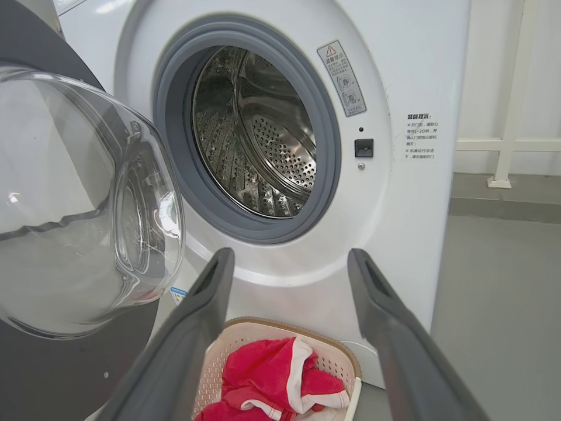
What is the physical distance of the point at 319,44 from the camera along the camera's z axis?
0.344m

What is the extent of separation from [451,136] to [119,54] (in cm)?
50.6

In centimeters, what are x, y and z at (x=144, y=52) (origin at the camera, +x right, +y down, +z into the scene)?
(-21.8, -25.0, 47.0)

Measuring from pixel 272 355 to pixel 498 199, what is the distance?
1014 mm

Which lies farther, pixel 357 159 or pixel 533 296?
pixel 533 296

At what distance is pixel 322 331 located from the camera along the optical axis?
52.4cm

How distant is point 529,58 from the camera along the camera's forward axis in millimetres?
925

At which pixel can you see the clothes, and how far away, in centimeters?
(265,373), 50.4 centimeters

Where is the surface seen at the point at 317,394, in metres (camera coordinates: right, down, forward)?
(0.064, 0.325, 0.476)

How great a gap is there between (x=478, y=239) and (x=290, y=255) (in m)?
0.798

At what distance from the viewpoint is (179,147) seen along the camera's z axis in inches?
21.94

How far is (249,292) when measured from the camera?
0.577m

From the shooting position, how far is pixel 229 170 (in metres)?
0.805

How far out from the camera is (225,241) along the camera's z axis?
0.573 m

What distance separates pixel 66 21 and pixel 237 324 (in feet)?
2.102

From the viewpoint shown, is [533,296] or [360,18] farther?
[533,296]

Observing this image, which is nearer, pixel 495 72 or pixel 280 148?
pixel 280 148

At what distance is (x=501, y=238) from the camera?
948 mm
